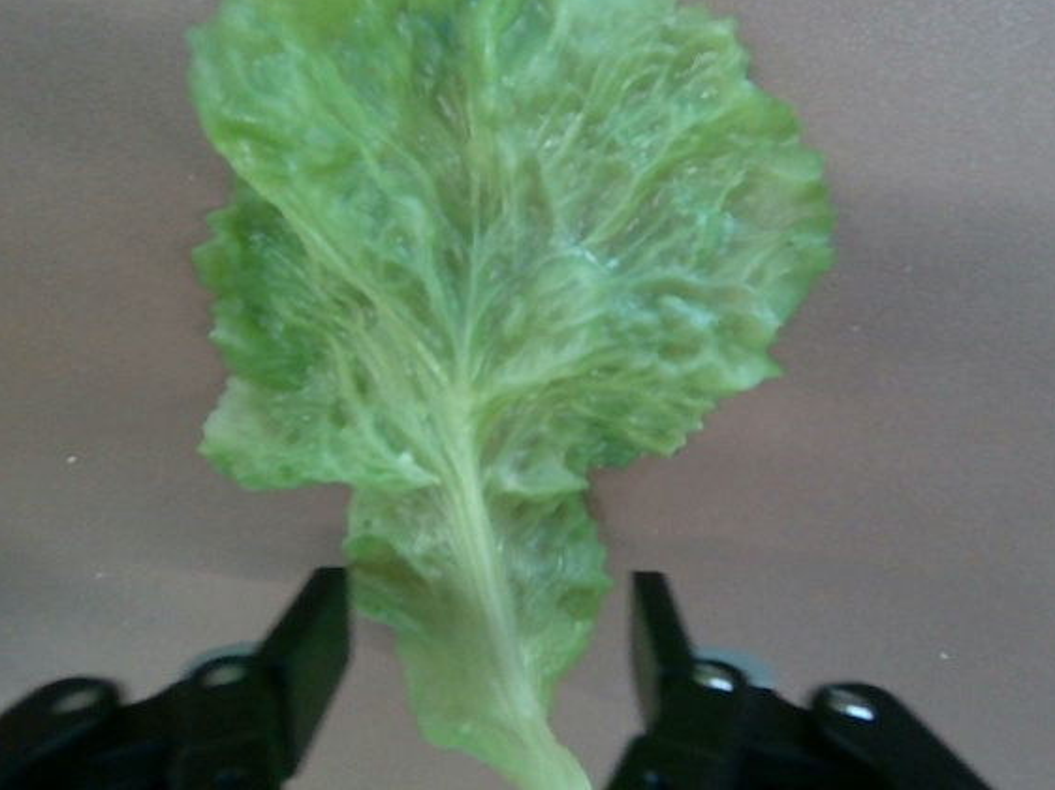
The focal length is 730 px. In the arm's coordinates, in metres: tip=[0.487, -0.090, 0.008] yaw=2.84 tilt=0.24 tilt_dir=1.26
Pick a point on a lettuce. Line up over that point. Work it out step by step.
Lettuce: pixel (523, 230)
Going straight down, the gripper lands at: (494, 606)
Offset right in the picture ≈ 0.008 m
Offset up in the picture ≈ 0.087 m
Picture right, in the arm's axes = (cos(yaw), sin(yaw)) = (cos(2.84), sin(2.84)) = (-0.955, 0.297)
Picture up, in the arm's axes = (-sin(yaw), cos(yaw)) = (-0.297, -0.955)
Move = offset right × picture right + offset up × picture up = 0.008 × (-0.955, 0.297) + 0.087 × (-0.297, -0.955) = (-0.033, -0.081) m
Goal = tip + move = (0.487, -0.090) + (-0.033, -0.081) = (0.454, -0.171) m
Distance to move = √((-0.033)² + (-0.081)²) = 0.087 m
Already lined up (within 0.02 m)? 0.087 ≥ 0.02, so no
